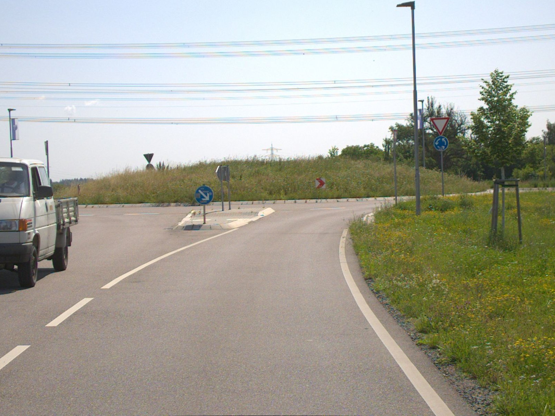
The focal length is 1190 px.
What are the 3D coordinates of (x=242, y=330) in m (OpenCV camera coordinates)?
(-0.35, 1.25, 12.21)

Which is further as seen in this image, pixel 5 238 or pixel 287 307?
pixel 5 238

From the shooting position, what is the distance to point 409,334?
1170 cm

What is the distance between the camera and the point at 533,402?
25.3 ft

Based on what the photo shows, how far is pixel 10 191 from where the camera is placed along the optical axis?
18570 mm

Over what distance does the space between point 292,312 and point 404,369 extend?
14.0ft

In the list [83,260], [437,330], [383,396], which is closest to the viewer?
[383,396]

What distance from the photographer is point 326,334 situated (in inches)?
465

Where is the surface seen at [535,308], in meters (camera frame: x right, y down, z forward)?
(2.83, 1.10, 13.09)

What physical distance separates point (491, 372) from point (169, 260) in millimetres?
14124

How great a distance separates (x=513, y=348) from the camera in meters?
9.56

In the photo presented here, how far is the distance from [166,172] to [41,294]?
157 feet

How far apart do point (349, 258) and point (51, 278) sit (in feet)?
21.5

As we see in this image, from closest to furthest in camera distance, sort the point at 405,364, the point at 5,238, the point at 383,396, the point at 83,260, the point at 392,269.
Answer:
the point at 383,396 < the point at 405,364 < the point at 5,238 < the point at 392,269 < the point at 83,260

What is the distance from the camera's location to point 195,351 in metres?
10.7

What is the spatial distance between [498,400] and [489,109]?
23228mm

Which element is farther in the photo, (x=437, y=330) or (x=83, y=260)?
(x=83, y=260)

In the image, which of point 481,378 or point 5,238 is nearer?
point 481,378

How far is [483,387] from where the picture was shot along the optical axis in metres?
8.94

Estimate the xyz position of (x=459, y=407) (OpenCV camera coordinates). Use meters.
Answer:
(1.23, 1.34, 8.01)

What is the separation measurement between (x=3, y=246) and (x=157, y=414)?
990cm

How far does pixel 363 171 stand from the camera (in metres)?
61.9

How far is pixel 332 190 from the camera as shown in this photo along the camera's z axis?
190ft
